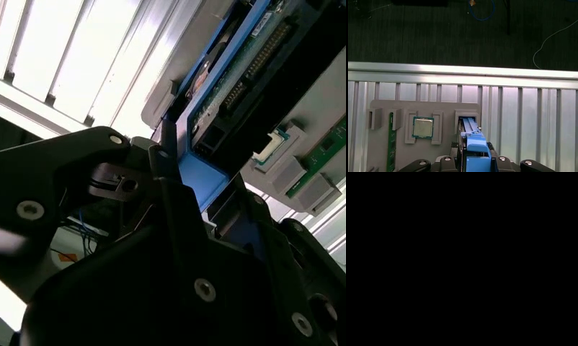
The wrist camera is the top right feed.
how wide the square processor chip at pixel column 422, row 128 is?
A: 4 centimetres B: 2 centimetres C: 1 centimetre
A

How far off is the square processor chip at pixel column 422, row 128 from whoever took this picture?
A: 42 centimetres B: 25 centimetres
B

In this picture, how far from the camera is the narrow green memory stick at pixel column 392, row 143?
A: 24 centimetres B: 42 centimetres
A

